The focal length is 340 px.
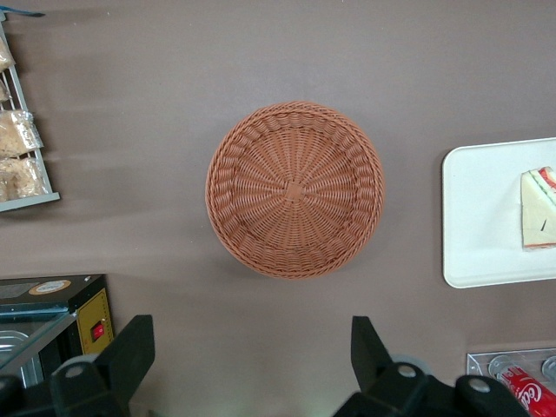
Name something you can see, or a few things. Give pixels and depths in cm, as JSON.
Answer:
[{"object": "sandwich", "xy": [539, 209], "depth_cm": 61.6}, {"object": "cream tray", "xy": [486, 218], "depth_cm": 61.8}, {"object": "basket", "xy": [294, 190], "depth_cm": 59.3}]

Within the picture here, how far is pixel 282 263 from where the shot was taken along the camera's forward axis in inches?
23.39

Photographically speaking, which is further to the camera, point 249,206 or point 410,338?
point 410,338

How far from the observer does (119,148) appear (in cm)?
58.9

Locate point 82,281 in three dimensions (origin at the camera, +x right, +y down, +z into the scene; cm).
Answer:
(-34.9, 12.0, 59.2)

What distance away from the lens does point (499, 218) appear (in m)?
0.618

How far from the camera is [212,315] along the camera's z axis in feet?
2.136

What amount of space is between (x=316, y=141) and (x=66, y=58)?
0.442m

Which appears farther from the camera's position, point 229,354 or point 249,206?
point 229,354

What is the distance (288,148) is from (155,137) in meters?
0.233

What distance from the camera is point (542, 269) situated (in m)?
0.638

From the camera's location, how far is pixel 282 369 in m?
0.675

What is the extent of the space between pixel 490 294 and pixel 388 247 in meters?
0.227

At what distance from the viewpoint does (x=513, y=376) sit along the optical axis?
2.044 feet

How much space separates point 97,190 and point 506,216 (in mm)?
748

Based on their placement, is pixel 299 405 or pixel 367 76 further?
pixel 299 405

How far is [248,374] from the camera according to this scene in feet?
2.218

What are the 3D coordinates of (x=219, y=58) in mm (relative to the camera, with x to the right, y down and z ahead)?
(-102, -259, 563)
